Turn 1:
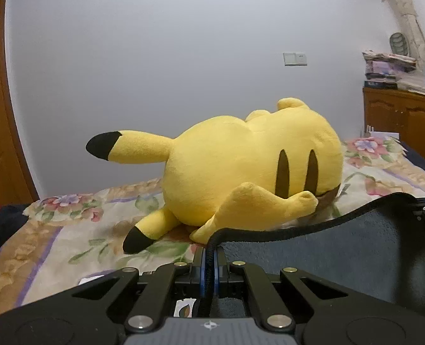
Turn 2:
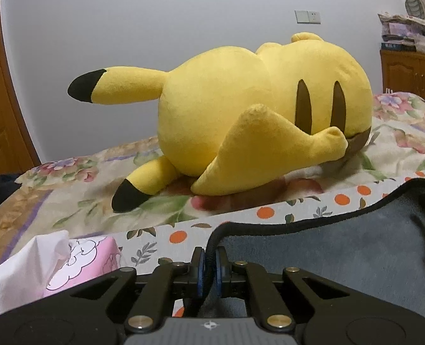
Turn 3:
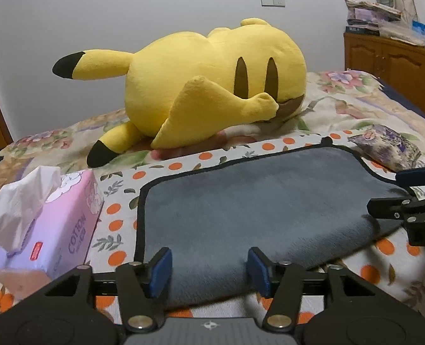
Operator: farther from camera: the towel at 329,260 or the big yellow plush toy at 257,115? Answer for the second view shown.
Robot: The big yellow plush toy.
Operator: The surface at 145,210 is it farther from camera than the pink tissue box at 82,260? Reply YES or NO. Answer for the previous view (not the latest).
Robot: YES.
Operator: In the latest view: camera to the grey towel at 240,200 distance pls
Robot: 24.5 cm.
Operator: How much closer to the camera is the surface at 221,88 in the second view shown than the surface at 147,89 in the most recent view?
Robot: 7.5 cm.
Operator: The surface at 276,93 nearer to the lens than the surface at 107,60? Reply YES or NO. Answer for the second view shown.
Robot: YES.
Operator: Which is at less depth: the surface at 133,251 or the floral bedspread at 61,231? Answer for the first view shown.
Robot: The surface at 133,251.
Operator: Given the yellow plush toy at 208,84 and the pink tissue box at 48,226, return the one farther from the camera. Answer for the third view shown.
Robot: The yellow plush toy.
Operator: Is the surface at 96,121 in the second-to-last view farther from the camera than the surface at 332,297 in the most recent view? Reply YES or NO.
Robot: YES.
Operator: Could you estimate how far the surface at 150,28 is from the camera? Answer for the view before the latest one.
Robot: 113.4 cm.
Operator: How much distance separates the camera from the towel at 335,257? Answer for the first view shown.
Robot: 18.9 cm.
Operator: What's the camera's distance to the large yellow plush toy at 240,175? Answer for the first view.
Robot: 39.6 cm.
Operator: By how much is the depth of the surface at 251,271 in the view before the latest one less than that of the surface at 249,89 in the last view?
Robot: 32.6 cm.
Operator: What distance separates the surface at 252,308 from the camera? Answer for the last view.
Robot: 15.3 cm.
